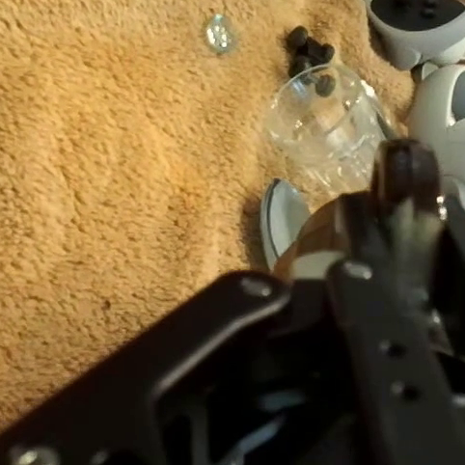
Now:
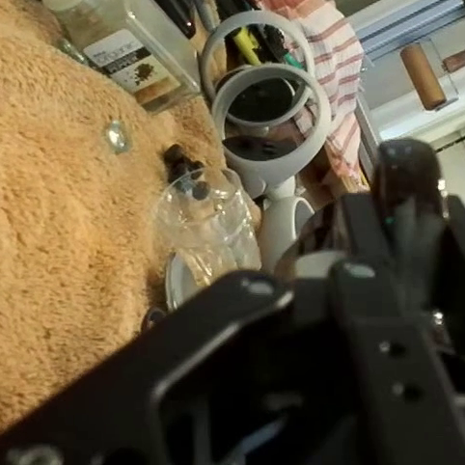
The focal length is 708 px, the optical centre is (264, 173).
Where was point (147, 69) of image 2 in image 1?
out of view
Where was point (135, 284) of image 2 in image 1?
[225, 221]
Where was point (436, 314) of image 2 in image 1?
moved
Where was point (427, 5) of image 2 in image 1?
out of view
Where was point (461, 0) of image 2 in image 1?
out of view
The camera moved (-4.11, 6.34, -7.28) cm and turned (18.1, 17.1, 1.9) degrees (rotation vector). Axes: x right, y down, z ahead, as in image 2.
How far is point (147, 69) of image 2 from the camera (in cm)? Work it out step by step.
Same point in image 1: out of view, so can't triangulate
Depth ~ 41.8 cm
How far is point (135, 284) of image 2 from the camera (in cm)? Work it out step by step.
Same point in image 1: (225, 221)
Lens distortion: small
Without the rotation = (225, 221) rotated by (-18.1, -17.1, -1.9) degrees = (-5, 478)
Parallax in y = 478 - 284 = 194 px
Pixels from centre = 478 - 173 = 305 px
Depth = (focal length * move down - pixels from centre * move ahead) / parallax = (708 * 6.34 - 305 * (-7.28)) / 194 = (4488.72 - (-2220.4)) / 194 = 6709.12 / 194 = 34.6 cm
